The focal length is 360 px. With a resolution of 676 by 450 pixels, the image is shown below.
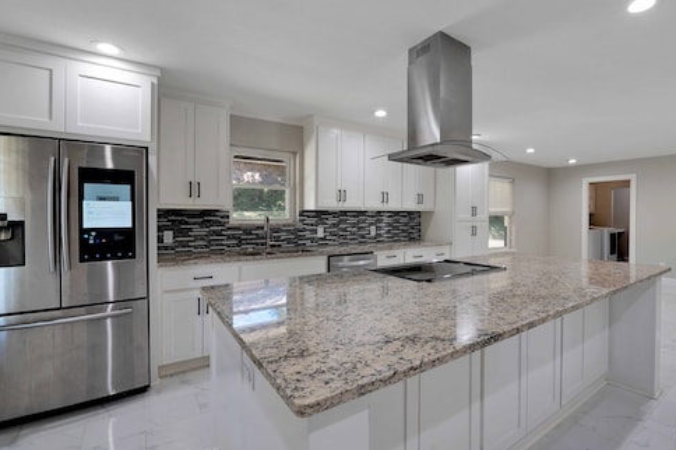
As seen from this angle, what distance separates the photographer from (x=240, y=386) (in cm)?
137

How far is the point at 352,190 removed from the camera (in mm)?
4062

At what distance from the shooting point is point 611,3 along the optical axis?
160cm

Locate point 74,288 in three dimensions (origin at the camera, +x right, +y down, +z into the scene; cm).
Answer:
(-162, 39, 247)

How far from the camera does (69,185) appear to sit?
7.97 ft

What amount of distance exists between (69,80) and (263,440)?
2.52 metres

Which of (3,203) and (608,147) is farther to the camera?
(608,147)

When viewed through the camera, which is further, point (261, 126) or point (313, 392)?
point (261, 126)

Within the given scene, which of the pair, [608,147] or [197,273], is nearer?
[197,273]

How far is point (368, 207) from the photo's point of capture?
420 cm

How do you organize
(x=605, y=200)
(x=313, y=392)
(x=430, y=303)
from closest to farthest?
(x=313, y=392) < (x=430, y=303) < (x=605, y=200)

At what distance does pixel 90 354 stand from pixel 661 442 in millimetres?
3457

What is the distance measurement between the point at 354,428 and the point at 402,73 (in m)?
2.41

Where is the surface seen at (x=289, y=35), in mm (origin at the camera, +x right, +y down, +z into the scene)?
(-266, -1113, 2141)

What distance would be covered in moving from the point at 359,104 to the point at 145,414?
2.89 meters

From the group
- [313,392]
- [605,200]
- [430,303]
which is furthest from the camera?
[605,200]

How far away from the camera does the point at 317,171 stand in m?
3.83

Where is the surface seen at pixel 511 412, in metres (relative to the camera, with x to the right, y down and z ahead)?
(0.88, 0.94, 1.73)

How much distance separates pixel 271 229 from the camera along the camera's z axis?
394cm

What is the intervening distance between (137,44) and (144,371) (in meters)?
2.17

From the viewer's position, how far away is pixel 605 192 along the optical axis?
26.4 ft

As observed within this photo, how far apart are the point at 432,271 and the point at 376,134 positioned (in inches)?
95.6

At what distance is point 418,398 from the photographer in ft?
4.37
